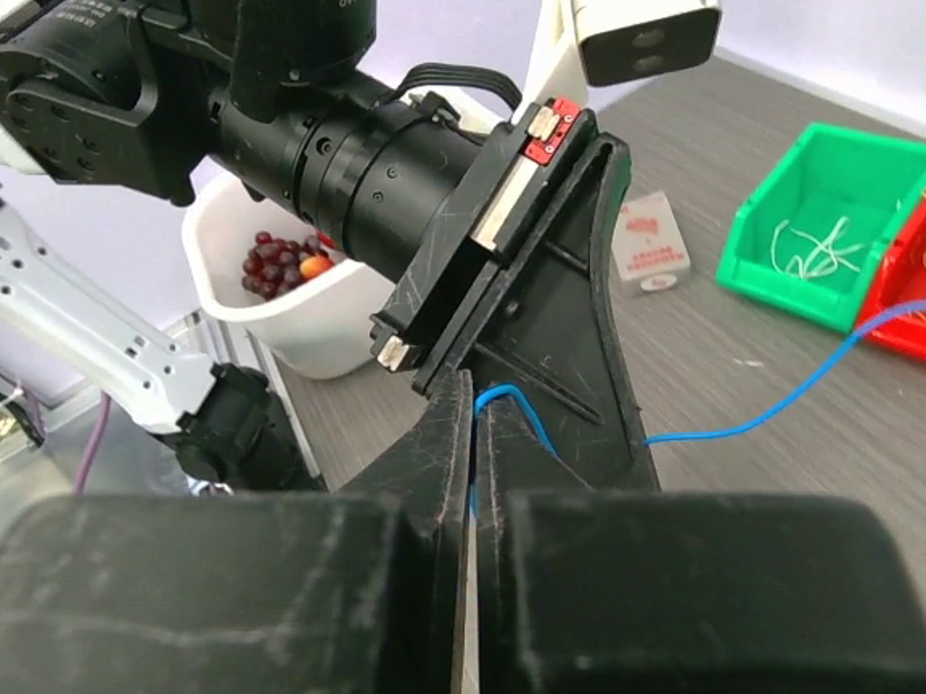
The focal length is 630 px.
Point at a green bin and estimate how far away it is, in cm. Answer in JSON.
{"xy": [839, 172], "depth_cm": 60.2}
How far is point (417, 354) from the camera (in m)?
0.189
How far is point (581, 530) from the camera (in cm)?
3.4
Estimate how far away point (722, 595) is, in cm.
3.2
